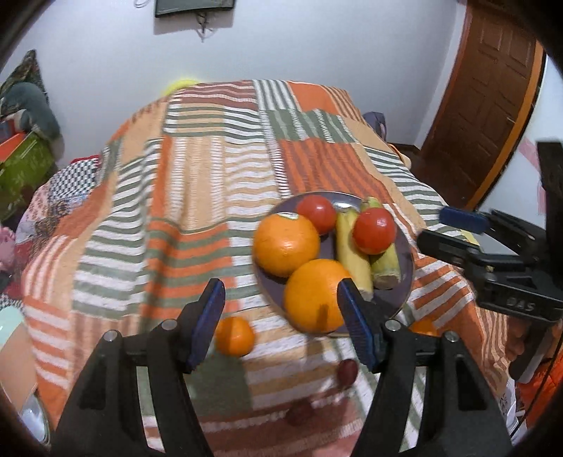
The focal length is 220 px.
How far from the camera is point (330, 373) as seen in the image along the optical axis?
158 millimetres

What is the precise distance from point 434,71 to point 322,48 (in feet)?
3.90

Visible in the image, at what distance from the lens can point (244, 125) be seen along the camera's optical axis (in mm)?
397

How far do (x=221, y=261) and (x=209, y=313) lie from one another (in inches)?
5.56

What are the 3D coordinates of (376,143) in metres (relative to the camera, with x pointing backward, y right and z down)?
(-0.481, 0.236, -0.210)

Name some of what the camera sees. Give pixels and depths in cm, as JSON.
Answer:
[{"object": "small orange", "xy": [234, 336], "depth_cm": 16.0}]

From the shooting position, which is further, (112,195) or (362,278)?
(112,195)

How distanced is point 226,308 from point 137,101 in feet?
4.12

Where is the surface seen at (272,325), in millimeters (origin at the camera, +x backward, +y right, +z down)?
(-190, -10, 93)

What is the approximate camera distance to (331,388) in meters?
0.15

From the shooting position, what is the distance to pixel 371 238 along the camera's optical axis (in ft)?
0.62

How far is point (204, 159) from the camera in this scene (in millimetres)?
331

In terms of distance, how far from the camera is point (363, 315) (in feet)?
0.27

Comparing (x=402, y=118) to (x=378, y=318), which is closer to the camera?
(x=378, y=318)

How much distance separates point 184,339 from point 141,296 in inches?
5.50

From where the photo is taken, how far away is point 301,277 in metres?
0.17

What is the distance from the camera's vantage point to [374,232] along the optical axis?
0.611 feet

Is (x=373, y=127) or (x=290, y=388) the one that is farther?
(x=373, y=127)
